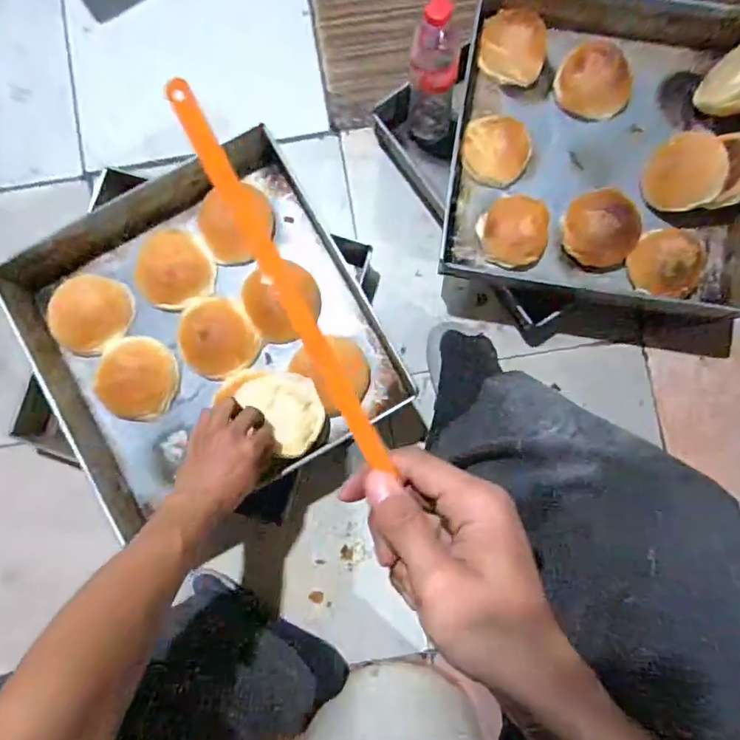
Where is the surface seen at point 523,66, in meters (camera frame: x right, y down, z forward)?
(0.222, -0.439, 0.750)

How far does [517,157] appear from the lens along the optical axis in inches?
29.05

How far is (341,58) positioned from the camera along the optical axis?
84.6 cm

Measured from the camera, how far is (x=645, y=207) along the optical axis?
0.76m

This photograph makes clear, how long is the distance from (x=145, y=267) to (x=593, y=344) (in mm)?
666

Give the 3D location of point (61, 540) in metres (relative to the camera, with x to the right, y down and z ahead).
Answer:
(-0.482, 0.266, 0.811)

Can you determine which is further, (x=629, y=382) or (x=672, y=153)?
(x=629, y=382)

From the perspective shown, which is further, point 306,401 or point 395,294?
point 395,294

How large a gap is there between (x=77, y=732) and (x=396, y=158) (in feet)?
2.58

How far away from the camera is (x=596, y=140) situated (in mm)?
768

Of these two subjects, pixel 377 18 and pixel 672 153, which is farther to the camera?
pixel 377 18

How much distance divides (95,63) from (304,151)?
15.93 inches

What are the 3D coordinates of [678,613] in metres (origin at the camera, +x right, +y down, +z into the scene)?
(0.174, 0.137, 0.292)

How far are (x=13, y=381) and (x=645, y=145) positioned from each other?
104.4 centimetres

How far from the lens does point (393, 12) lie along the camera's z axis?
80.2 cm

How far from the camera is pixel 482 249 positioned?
0.73m

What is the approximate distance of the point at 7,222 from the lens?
33.05 inches

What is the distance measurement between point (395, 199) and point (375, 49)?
9.60 inches

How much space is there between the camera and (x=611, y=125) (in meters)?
0.77

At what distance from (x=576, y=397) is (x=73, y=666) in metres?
0.73

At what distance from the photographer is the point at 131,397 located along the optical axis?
0.70 m

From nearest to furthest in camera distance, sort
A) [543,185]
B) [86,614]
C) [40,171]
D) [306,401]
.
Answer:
[86,614]
[306,401]
[543,185]
[40,171]

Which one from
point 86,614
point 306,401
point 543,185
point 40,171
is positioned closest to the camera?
point 86,614
